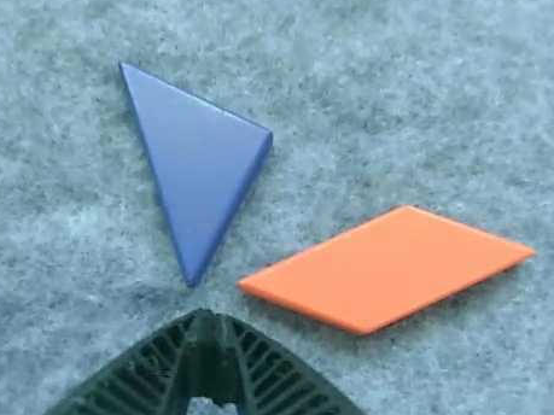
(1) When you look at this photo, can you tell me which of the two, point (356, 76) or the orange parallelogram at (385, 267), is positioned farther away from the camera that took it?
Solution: point (356, 76)
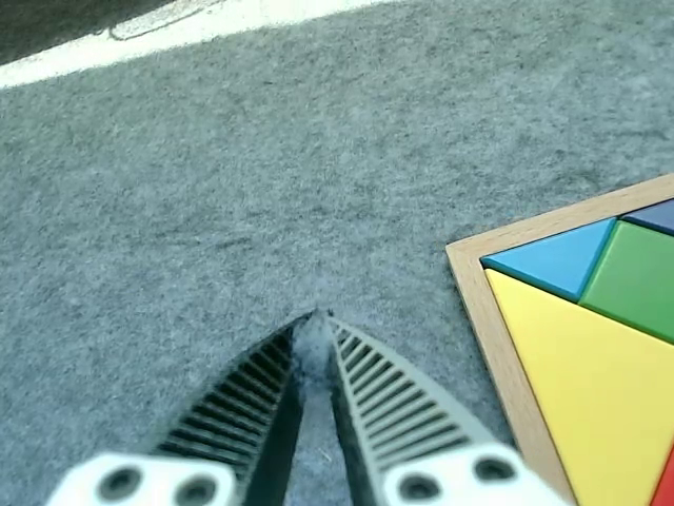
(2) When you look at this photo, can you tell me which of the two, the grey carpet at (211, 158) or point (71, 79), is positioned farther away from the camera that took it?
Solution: point (71, 79)
